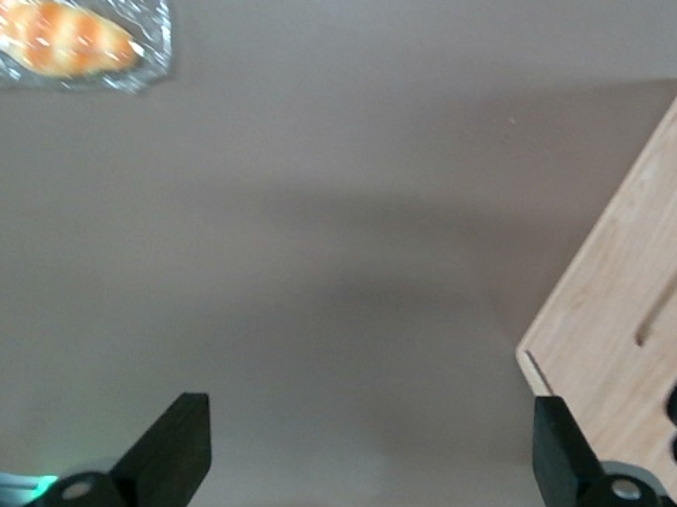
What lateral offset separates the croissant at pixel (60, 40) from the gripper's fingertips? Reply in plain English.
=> Estimate: 26.5 cm left.
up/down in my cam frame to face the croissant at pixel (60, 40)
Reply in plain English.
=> It has to go up to point at the croissant at pixel (60, 40).
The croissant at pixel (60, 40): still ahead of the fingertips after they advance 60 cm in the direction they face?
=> No.
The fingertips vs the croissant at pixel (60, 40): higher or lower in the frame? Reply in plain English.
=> In the frame, the fingertips appear lower than the croissant at pixel (60, 40).
